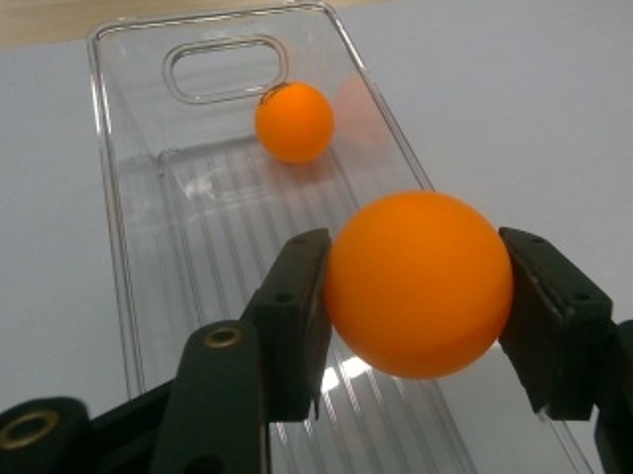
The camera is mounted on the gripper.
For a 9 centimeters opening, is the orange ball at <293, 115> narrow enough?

yes

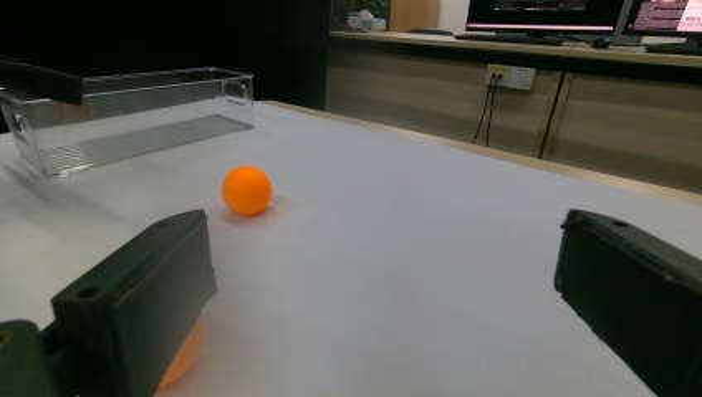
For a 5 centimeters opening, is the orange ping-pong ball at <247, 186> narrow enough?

yes

